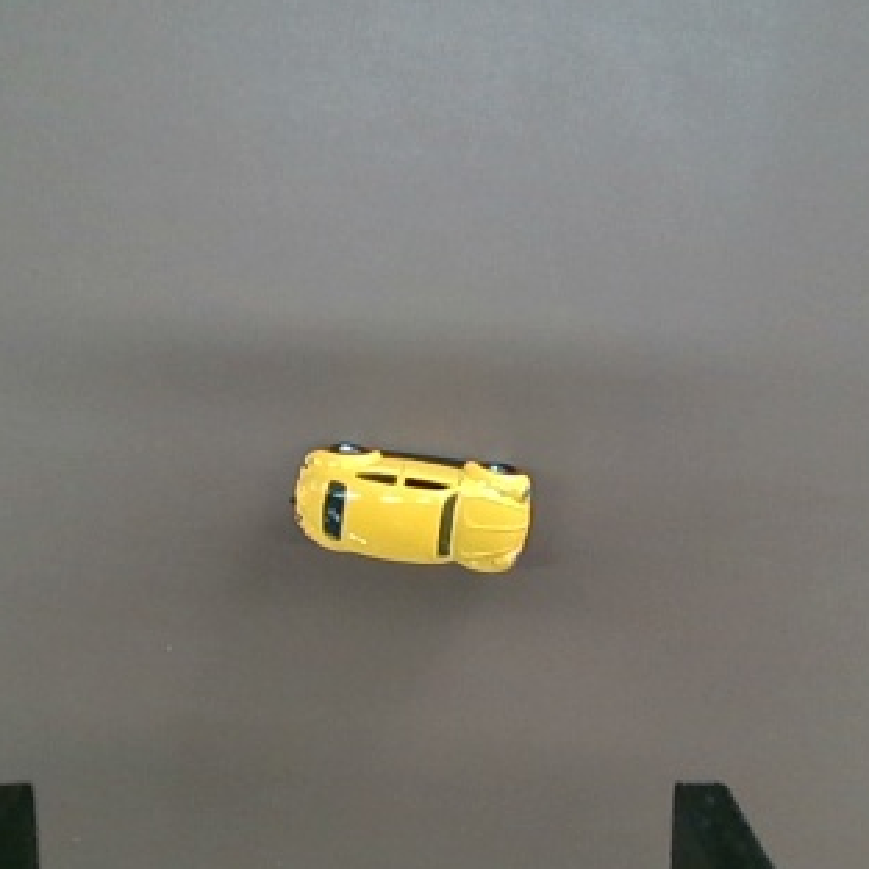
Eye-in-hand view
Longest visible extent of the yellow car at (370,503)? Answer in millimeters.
around 104 mm

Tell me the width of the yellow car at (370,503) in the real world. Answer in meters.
around 0.045 m

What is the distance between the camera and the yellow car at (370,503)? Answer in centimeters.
around 46.3 cm

